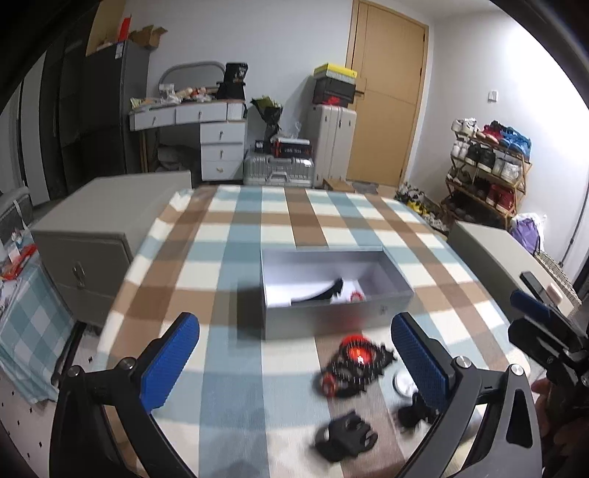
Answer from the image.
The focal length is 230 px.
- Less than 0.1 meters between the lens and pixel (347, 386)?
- No.
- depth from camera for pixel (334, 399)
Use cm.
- 19.4 centimeters or so.
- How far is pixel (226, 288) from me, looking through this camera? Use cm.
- Depth: 30.8 centimeters.
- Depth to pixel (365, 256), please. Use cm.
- That's 32.2 centimeters.
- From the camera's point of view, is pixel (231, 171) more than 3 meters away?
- No.
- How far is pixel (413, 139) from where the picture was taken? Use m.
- Close to 2.046 meters.
